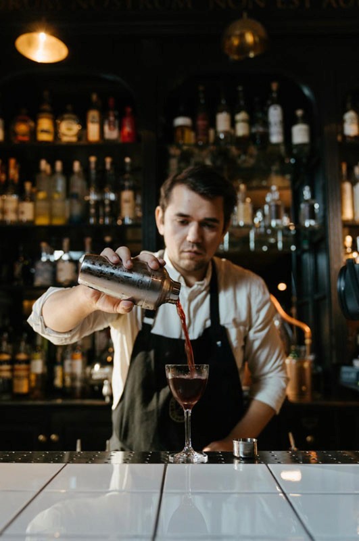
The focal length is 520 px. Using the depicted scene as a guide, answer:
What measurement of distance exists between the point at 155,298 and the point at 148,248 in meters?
1.45

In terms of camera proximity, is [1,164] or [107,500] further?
[1,164]

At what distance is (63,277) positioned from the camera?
8.77 feet

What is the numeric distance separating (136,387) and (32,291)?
1.49 m

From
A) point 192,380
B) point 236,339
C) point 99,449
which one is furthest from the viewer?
point 99,449

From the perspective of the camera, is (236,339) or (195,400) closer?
(195,400)

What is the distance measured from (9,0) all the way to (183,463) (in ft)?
8.26

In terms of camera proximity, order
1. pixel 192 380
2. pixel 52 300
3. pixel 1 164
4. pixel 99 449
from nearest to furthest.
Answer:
pixel 192 380 < pixel 52 300 < pixel 99 449 < pixel 1 164

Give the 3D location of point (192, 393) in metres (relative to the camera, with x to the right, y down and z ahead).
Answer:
(0.03, 0.25, 1.05)

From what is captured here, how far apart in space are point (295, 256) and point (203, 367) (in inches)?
76.7

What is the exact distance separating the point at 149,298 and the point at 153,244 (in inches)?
57.1

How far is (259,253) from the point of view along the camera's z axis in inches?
110

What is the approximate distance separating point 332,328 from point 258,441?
86 cm

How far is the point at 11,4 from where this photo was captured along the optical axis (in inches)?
102

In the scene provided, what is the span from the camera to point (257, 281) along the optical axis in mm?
1778

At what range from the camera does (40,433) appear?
236 centimetres

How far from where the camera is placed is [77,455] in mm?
974

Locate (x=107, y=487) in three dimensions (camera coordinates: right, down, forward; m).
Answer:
(-0.10, 0.31, 0.74)

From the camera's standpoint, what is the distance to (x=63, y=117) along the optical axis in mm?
2750

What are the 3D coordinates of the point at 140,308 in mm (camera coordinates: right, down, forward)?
(-122, 121, 1641)

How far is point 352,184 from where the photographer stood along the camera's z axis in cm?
271

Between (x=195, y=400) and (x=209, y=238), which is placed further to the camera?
(x=209, y=238)

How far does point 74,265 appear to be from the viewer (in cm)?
274
